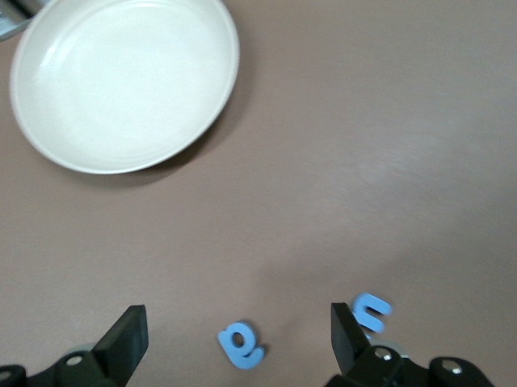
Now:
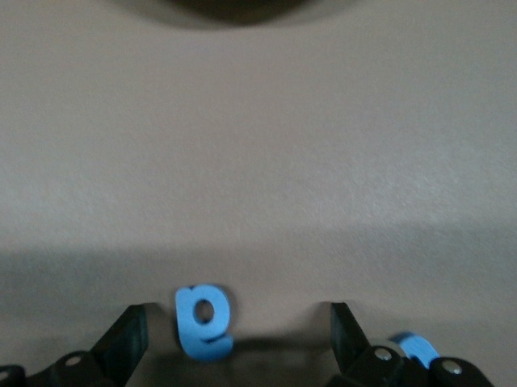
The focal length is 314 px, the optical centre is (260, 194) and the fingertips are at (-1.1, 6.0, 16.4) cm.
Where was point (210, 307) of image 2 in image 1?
[241, 335]
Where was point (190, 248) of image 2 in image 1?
[214, 307]
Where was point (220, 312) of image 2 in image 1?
[248, 336]
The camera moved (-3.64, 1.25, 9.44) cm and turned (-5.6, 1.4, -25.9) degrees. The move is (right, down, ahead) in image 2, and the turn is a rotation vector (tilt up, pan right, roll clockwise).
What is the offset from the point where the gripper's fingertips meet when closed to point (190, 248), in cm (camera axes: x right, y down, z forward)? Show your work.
Match in image 1: (214, 307)
Lens distortion: small
With the camera's turn undone = (214, 307) rotated by (5.6, -1.4, 25.9) degrees = (170, 243)
Disparity in x = 170 - 190 = -20 px
Pixels from centre = 170 - 260 = -90 px
Depth = (focal length · move right - pixels from centre · move ahead) / disparity = (314 · (-3.64) - (-90) · 9.44) / (-20) = (-1142.96 - (-849.6)) / (-20) = -293.36 / (-20) = 14.7 cm
Right of the camera = (x - centre x) · depth / focal length = (190 - 260) · 14.7 / 314 = -3.3 cm
Down from the camera = (y - centre y) · depth / focal length = (248 - 194) · 14.7 / 314 = 2.5 cm
From the fingertips = (right, down, depth) - fingertips = (-3.3, 2.5, 14.7) - (-1.1, 6.0, 16.4) = (-2.2, -3.5, -1.7) cm
Is that point where the fingertips would close? no
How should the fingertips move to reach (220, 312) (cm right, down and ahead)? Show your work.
Match in image 1: (248, 336)
Lens distortion: small
With the camera's turn undone = (248, 336) rotated by (5.6, -1.4, 25.9) degrees = (189, 282)
Disparity in x = 189 - 220 = -31 px
Pixels from centre = 189 - 260 = -71 px
Depth = (focal length · move right - pixels from centre · move ahead) / disparity = (314 · (-3.64) - (-71) · 9.44) / (-31) = (-1142.96 - (-670.24)) / (-31) = -472.72 / (-31) = 15.2 cm
Right of the camera = (x - centre x) · depth / focal length = (220 - 260) · 15.2 / 314 = -1.9 cm
Down from the camera = (y - centre y) · depth / focal length = (312 - 194) · 15.2 / 314 = 5.7 cm
From the fingertips = (right, down, depth) - fingertips = (-1.9, 5.7, 15.2) - (-1.1, 6.0, 16.4) = (-0.8, -0.3, -1.2) cm
Is that point where the fingertips would close? yes
